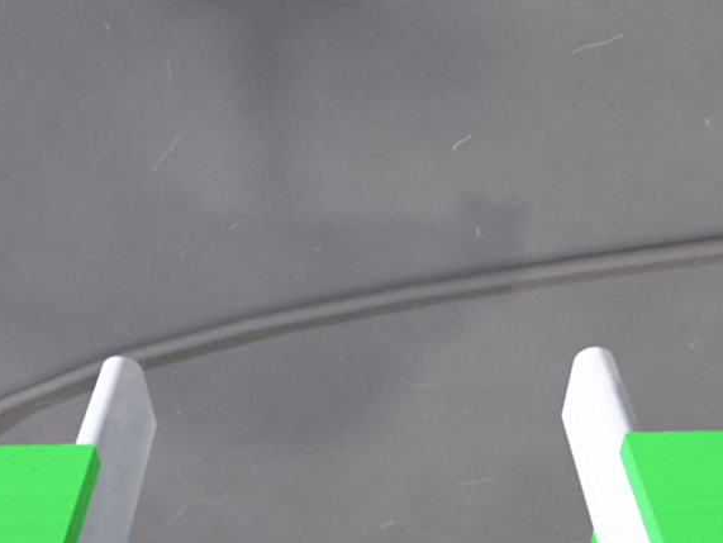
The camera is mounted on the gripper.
Distance of the point at (369, 298) from the lens? Around 8.8in.
Which sits in front relative to the camera, the point at (270, 511) or the point at (274, 68)? The point at (274, 68).
Estimate depth: the point at (548, 142). Around 7.6in.
Tell me the distance from the viewpoint to the point at (272, 29). Around 7.4in.
Between the point at (461, 53) and the point at (190, 515), which is at greater depth? The point at (190, 515).
Not the pixel distance, the real one: how far is the point at (548, 142) from the point at (272, 29)? Around 2.9in.
Checking: how far is the point at (369, 298) from the point at (190, 515)? Around 5.1in.
